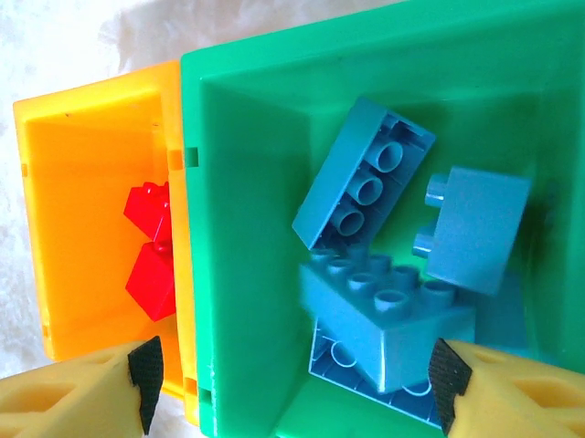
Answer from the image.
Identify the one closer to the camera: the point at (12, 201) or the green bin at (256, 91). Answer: the green bin at (256, 91)
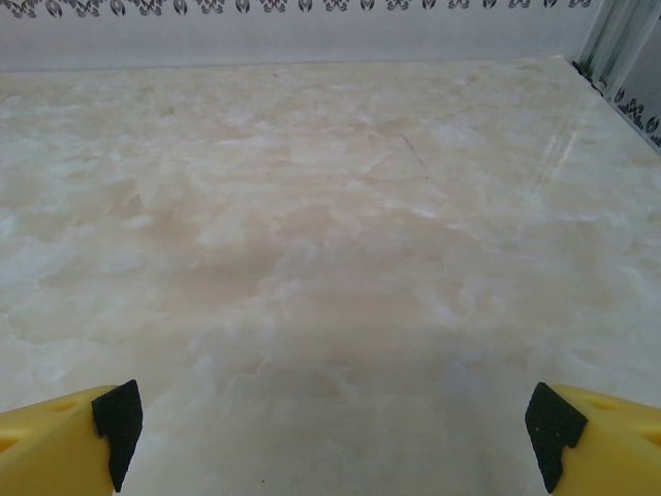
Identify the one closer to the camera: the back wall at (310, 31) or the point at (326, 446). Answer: the point at (326, 446)
